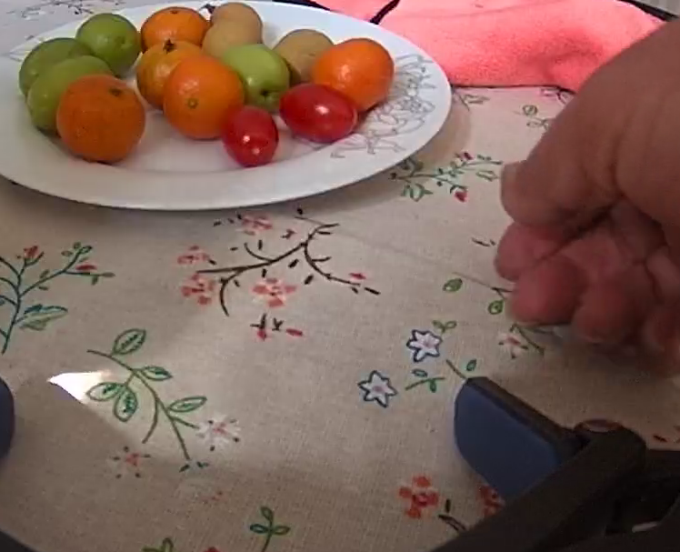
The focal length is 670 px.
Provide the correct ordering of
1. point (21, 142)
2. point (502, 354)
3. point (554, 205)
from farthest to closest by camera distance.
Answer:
1. point (21, 142)
2. point (502, 354)
3. point (554, 205)

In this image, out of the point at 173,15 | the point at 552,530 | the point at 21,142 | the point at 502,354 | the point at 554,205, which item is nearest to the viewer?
the point at 552,530

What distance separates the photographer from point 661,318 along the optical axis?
14.5 centimetres

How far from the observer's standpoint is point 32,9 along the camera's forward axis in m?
0.39

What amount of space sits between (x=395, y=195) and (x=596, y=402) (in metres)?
0.10

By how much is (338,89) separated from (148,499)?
6.64 inches

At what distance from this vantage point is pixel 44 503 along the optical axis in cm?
13.0

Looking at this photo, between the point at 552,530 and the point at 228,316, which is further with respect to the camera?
the point at 228,316

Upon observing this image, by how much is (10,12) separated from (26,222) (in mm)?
275

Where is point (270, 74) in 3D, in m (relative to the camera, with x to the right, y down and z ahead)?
(-0.026, -0.077, 0.250)

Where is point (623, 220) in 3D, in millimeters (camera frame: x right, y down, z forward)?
(68, -12, 151)

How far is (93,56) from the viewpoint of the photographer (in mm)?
263

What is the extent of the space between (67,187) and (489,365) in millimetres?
136

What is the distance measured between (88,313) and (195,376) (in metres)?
0.04

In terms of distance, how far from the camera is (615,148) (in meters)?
0.13

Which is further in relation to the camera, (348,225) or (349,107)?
(349,107)

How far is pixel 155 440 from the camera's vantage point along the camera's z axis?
0.15 m

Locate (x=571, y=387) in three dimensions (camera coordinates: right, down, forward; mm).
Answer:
(62, 30, 172)

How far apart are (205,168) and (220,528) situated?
133mm

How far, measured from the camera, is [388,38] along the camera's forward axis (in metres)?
0.32

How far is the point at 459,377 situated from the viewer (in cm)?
17.3

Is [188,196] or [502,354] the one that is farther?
[188,196]

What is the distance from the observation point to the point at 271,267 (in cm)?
19.5
